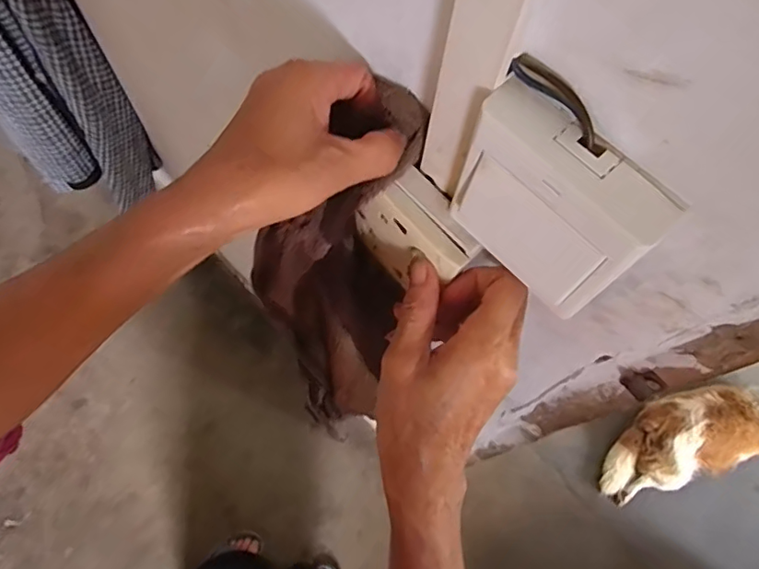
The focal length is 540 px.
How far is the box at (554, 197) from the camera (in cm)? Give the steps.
Endpoints: (483, 102), (648, 251)
Real span ≈ 10.0 cm
Span in pixels = √((648 - 483)² + (251 - 102)²) = 222 px
Distance from the camera = focal length · real span / span in pixels = 540 · 10.0 / 222 = 24.3 cm
